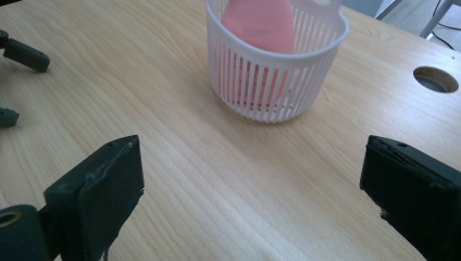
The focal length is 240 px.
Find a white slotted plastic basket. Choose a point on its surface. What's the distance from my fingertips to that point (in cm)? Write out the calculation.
Where the fingertips would meet: pixel (248, 144), depth ≈ 11.2 cm
White slotted plastic basket: pixel (285, 76), depth ≈ 18.0 cm
Forward = object depth − fingertip depth = 18.0 − 11.2 = 6.8 cm
Right of the fingertips ≈ 3.3 cm
Down from the fingertips ≈ -4.7 cm
Distance = √(forward² + right² + down²) = √(6.8² + 3.3² + (-4.7)²) = 8.9 cm
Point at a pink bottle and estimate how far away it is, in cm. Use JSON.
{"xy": [257, 19], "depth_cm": 18.2}
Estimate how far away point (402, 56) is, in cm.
32.0
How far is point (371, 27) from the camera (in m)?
0.361
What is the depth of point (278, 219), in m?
0.188
